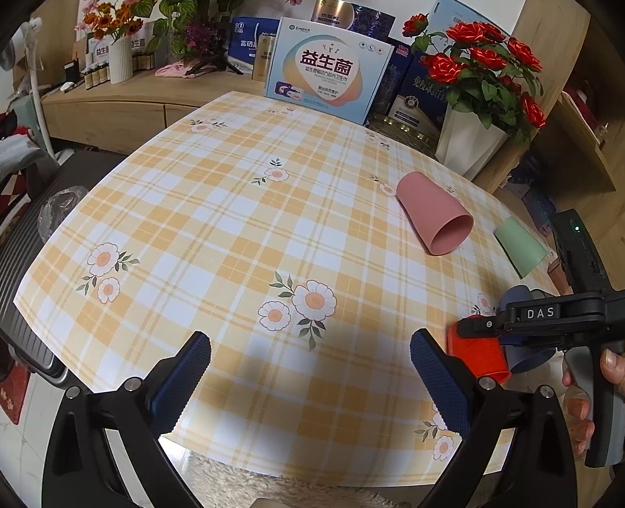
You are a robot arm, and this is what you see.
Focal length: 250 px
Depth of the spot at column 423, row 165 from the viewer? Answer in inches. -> Somewhere near 18.2 inches.
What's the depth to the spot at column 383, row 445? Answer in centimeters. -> It's roughly 15.2 centimeters from the lens.
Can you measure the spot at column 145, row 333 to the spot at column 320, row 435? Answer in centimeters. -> About 15.7 centimeters, straight-line.
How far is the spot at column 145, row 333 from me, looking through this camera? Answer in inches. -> 6.2 inches from the camera.
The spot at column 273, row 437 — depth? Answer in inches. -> Estimated at 5.6 inches.
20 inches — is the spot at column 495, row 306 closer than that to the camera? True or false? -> True.
